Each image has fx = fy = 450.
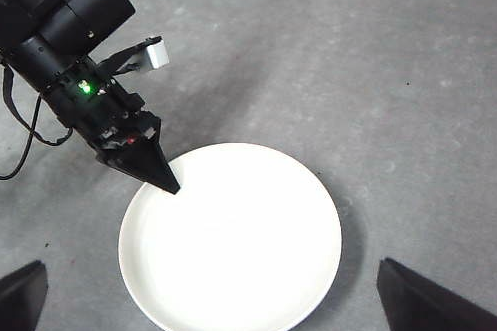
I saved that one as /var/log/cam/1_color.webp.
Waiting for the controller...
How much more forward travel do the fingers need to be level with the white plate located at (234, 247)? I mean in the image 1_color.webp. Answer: 277 mm.
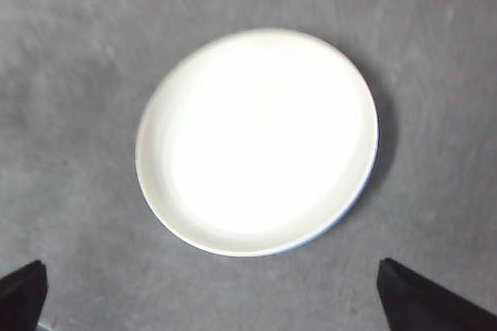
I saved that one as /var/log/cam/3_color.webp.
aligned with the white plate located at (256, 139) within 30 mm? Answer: No.
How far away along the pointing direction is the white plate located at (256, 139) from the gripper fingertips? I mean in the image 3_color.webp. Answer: 277 mm.
